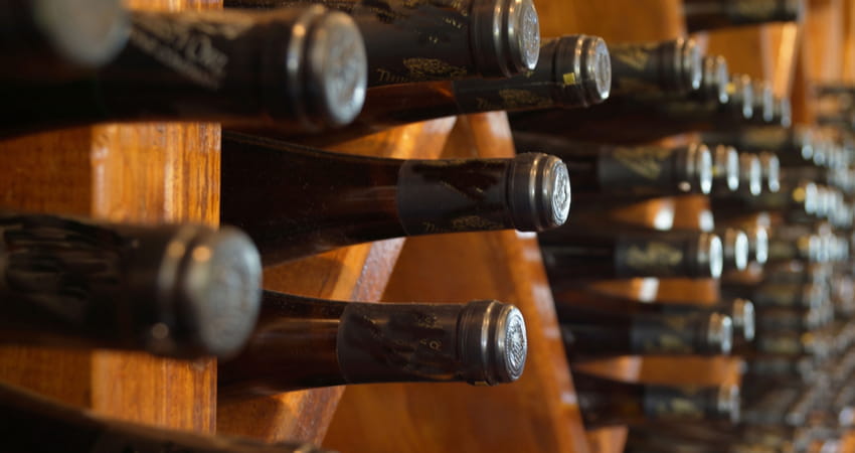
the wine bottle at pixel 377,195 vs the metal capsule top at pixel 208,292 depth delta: 233 mm.
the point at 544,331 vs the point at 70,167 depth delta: 301 mm.
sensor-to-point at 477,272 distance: 675 mm.
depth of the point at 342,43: 344 mm.
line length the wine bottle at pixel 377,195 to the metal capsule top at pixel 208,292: 236 mm.
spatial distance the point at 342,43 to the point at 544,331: 372 mm.
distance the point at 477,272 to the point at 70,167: 305 mm.
